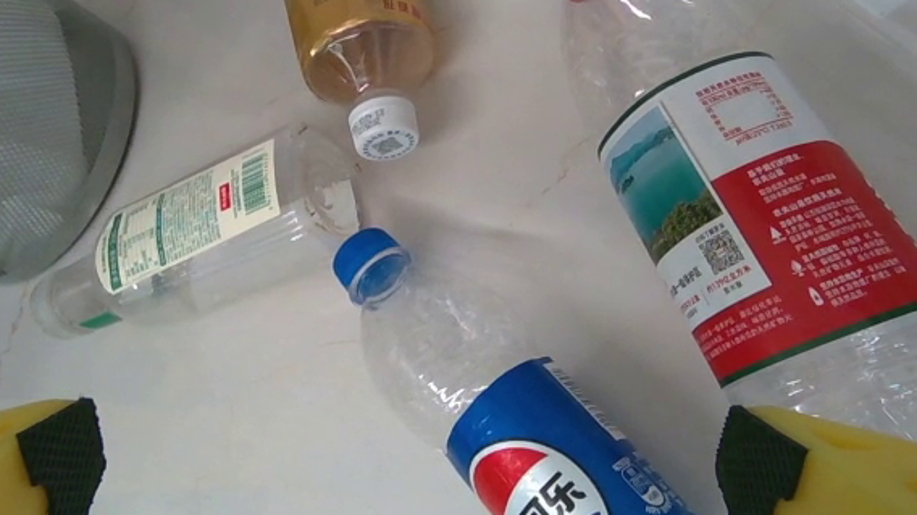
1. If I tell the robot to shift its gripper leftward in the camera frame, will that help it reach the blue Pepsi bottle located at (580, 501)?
No.
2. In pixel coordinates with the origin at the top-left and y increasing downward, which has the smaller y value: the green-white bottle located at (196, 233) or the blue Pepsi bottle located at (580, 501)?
The green-white bottle.
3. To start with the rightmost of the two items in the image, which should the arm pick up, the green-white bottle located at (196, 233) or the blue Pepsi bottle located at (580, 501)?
The blue Pepsi bottle.
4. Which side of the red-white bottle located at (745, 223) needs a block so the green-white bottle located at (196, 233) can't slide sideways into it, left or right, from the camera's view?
Left.
